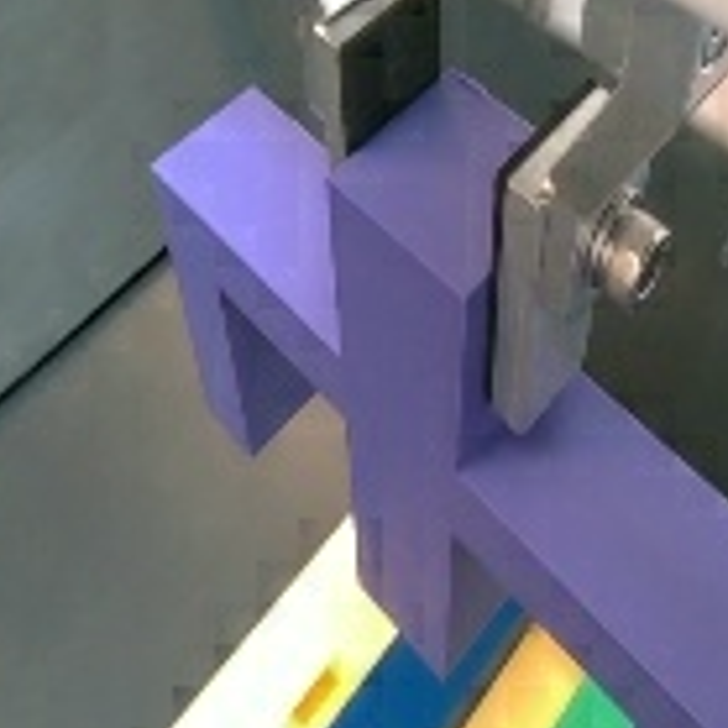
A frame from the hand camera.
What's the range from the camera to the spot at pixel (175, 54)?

0.594 metres.

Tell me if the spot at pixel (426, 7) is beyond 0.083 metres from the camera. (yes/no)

Yes.

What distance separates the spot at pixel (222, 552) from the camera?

0.469 metres.

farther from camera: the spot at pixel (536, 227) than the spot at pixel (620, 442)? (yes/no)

No.

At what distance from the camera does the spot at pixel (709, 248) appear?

0.401 metres.

